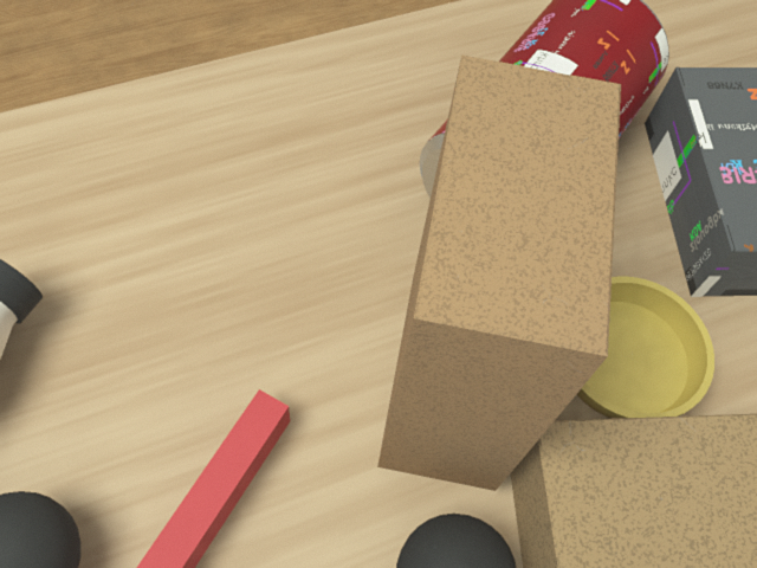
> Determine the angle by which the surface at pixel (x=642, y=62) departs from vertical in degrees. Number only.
42
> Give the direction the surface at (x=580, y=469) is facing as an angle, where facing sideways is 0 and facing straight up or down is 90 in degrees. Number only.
90
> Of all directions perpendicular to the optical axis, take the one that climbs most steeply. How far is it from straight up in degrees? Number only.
62
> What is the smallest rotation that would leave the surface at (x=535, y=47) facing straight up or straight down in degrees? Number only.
31
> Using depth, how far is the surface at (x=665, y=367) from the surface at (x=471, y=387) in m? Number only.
0.15
